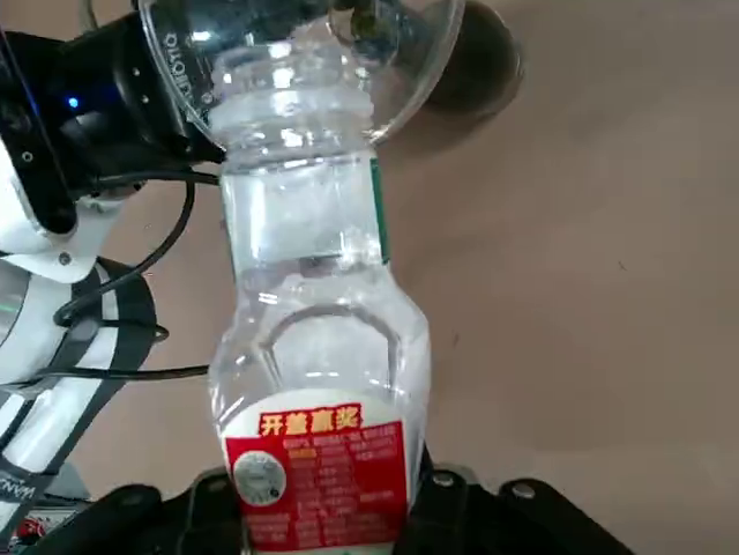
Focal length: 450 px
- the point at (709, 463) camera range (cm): 50
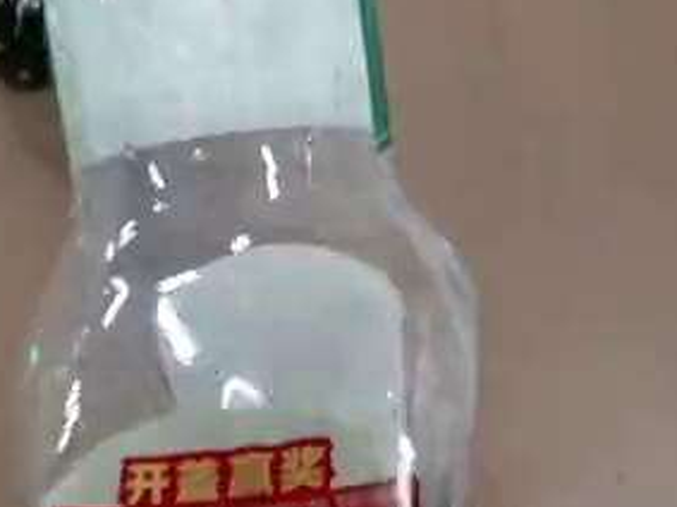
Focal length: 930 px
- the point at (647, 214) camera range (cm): 55
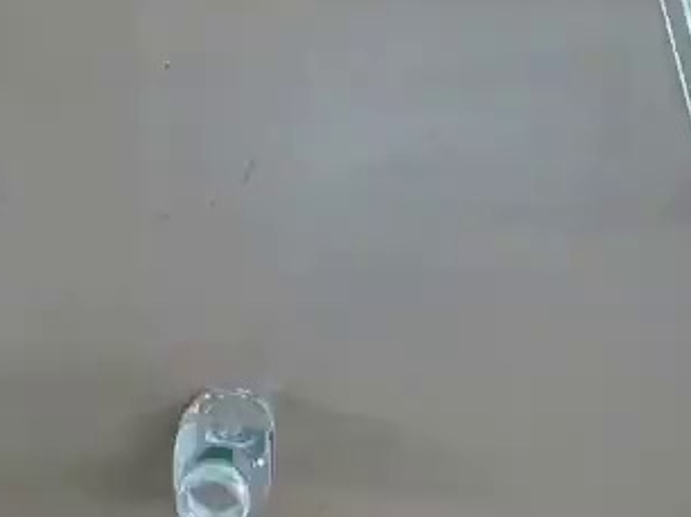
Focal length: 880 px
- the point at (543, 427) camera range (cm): 69
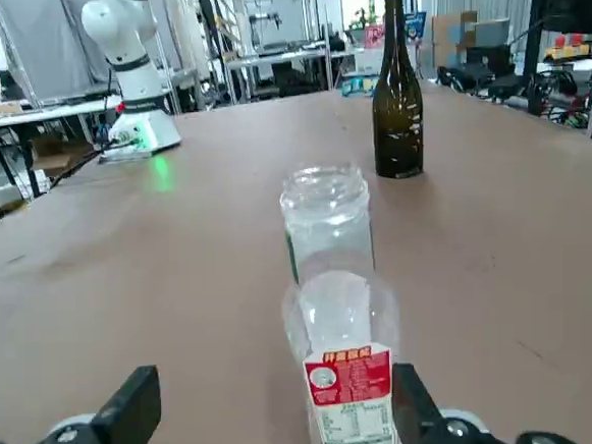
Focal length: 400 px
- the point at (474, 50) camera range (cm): 155
